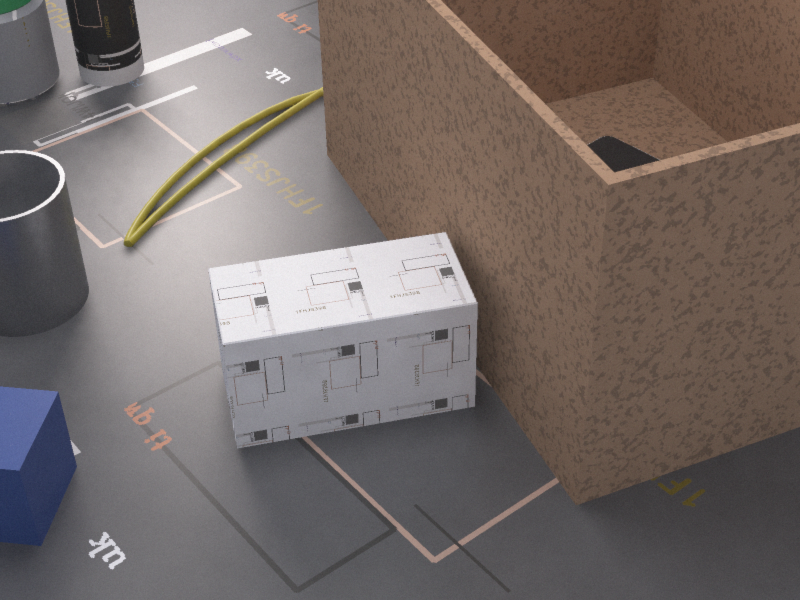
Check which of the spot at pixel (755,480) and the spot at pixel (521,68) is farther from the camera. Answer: The spot at pixel (521,68).
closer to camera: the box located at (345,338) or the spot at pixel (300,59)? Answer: The box located at (345,338).
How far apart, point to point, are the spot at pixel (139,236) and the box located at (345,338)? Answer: ~260 mm.
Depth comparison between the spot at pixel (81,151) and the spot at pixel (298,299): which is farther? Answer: The spot at pixel (81,151).
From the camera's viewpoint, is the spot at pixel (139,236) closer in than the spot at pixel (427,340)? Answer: No.
